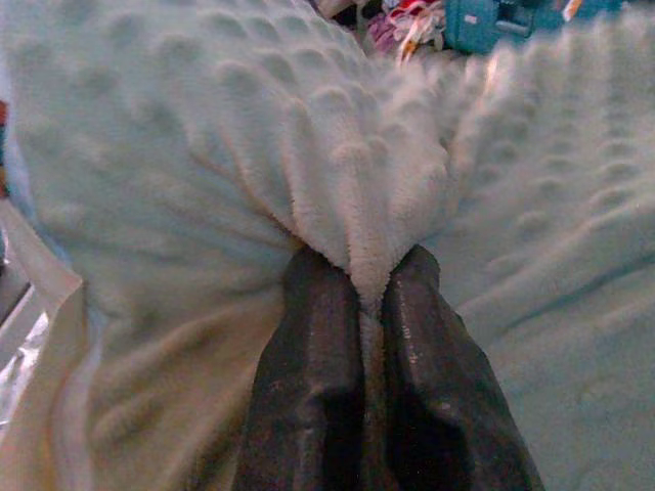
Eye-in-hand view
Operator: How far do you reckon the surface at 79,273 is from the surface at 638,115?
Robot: 17.1 centimeters
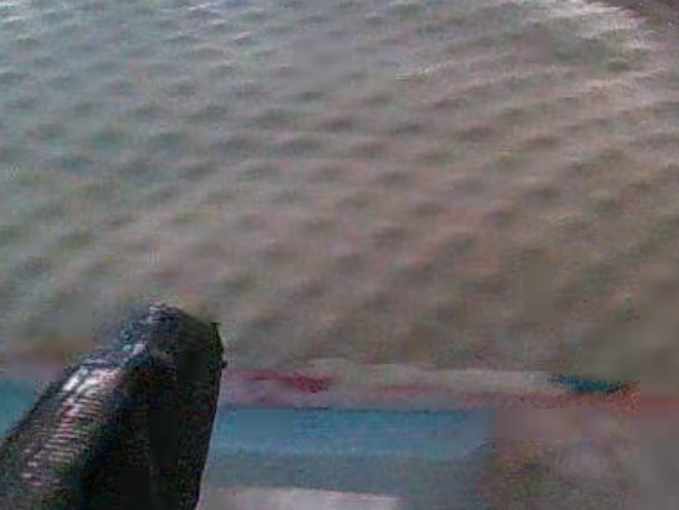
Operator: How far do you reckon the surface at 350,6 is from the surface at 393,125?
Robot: 9.5 centimeters
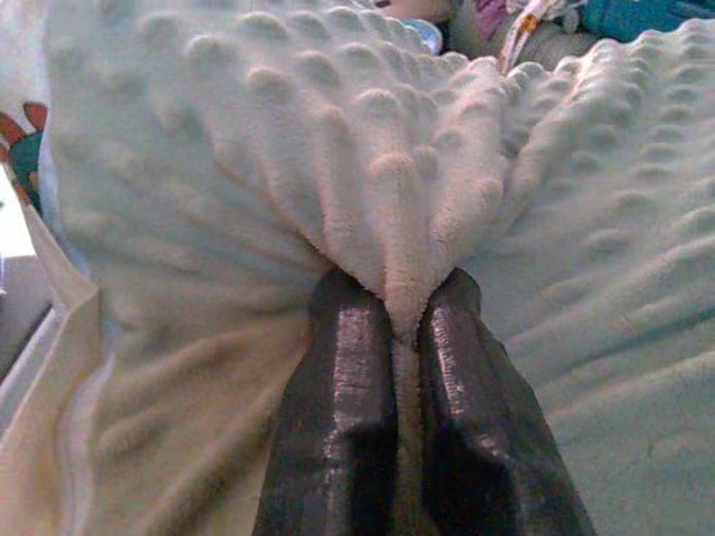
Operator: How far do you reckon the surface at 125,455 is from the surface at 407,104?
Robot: 9.7 centimeters
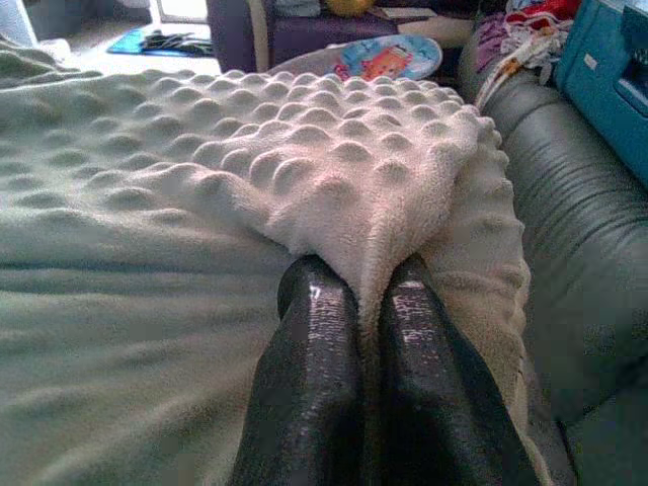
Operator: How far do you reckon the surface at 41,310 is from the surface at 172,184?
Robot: 4.6 centimeters
